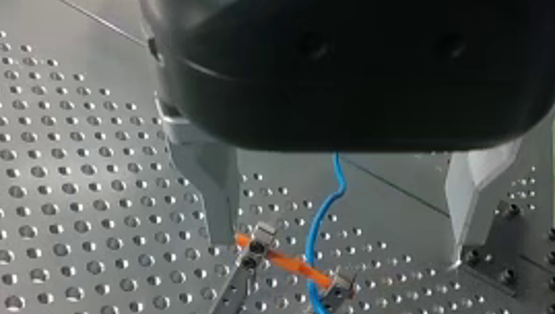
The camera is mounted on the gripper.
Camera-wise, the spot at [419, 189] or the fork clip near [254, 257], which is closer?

the fork clip near [254, 257]

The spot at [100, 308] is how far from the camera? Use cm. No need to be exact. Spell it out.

thirty-two centimetres

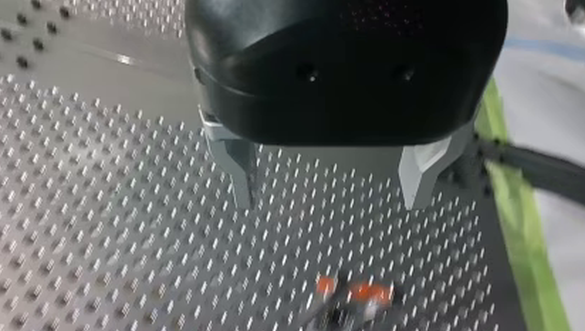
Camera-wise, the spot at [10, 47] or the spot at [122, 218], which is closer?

the spot at [122, 218]

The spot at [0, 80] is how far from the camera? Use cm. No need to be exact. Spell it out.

forty centimetres

